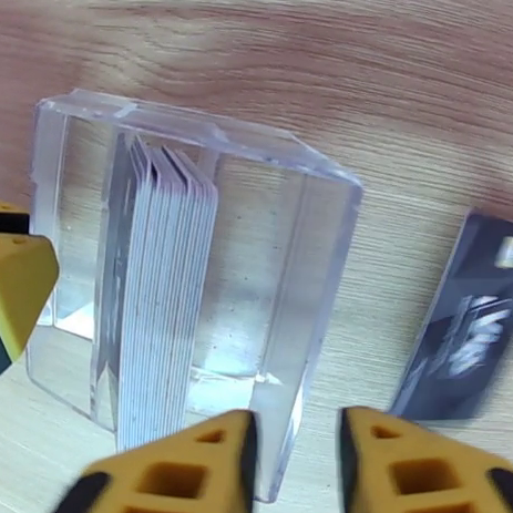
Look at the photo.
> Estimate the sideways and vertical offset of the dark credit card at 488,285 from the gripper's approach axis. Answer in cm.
right 7.1, down 2.2
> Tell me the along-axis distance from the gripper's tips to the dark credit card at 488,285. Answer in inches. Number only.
2.9
